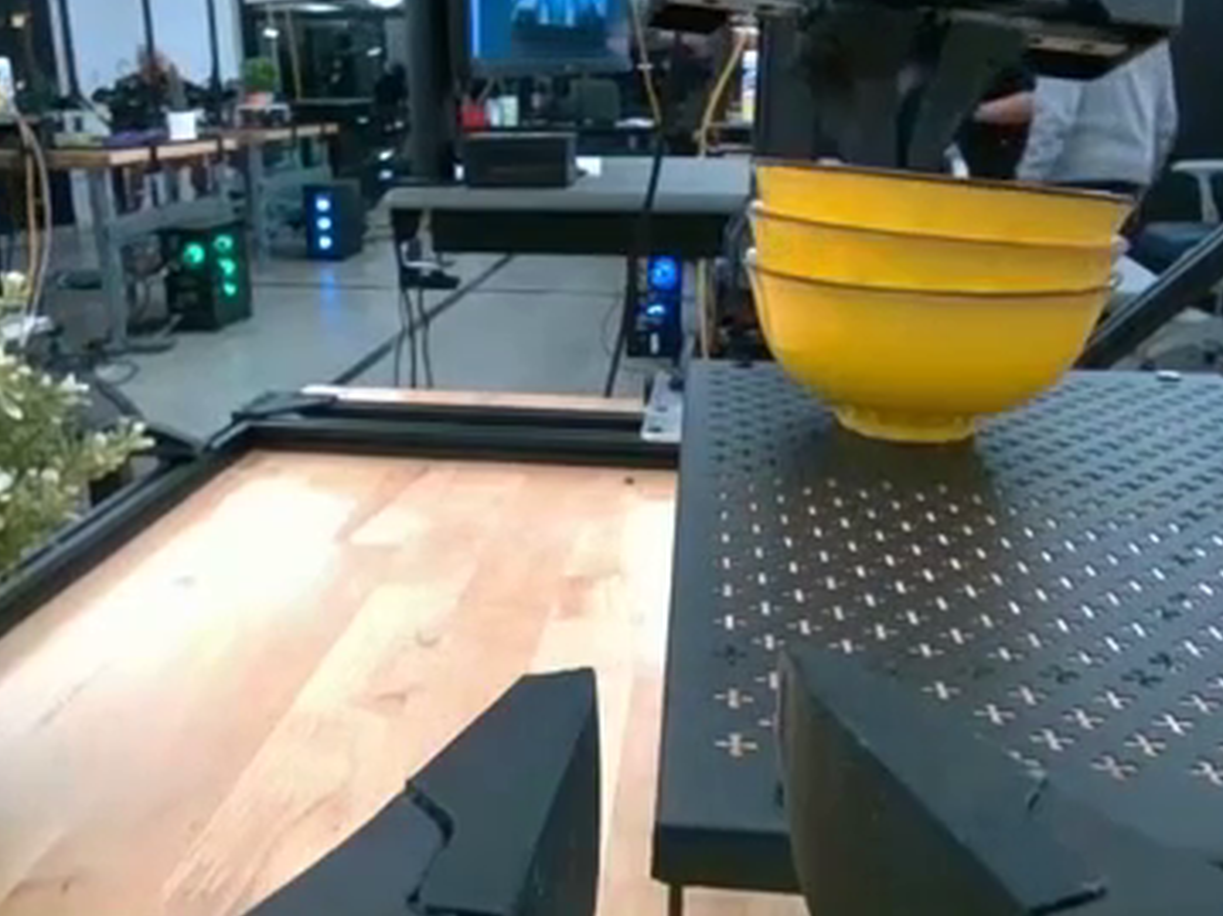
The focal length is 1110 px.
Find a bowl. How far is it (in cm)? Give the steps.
Pixel: (819, 253)
Edge pixels: (755, 241), (1111, 272)
Span in pixels = √((1111 − 755)² + (272 − 241)²) = 357 px
True span ≈ 10.5 cm
Depth = focal length × true span / span in pixels = 1110 × 10.5 / 357 = 32.6 cm
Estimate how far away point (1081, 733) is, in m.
0.200
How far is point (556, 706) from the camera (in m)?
0.089
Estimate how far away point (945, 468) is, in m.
0.343
